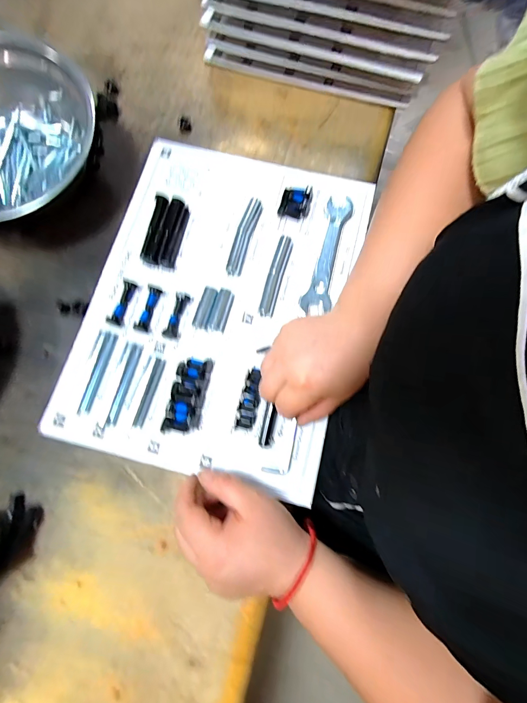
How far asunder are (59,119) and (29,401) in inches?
13.33

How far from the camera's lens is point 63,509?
31.0cm

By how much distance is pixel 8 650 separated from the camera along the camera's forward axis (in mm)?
288

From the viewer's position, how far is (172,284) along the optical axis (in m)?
0.354

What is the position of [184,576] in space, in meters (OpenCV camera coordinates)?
(-0.074, 0.213, 0.295)

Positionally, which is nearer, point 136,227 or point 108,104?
point 136,227

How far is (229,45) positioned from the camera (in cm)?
40.6

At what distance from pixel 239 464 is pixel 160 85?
1.642 ft

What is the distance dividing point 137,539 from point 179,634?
0.296 ft

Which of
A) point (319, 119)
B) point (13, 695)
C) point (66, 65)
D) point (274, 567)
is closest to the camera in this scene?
point (274, 567)

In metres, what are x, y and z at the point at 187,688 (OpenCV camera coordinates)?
(-0.067, 0.298, 0.276)

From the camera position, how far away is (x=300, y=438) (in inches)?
12.45

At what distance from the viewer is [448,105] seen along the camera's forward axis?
25.5 centimetres

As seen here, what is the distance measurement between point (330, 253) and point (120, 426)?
0.961 feet

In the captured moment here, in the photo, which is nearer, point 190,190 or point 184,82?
point 190,190

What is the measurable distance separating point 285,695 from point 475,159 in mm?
1356

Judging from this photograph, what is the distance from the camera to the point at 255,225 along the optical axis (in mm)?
368

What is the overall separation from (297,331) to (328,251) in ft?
0.437

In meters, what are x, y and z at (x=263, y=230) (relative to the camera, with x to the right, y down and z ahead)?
(0.000, -0.144, 0.371)

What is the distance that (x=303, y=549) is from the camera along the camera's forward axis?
0.256 metres

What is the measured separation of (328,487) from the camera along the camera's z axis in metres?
0.331

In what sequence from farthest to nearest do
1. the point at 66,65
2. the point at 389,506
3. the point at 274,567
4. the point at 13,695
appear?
the point at 66,65 > the point at 13,695 > the point at 274,567 > the point at 389,506

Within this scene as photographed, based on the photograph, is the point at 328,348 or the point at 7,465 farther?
the point at 7,465
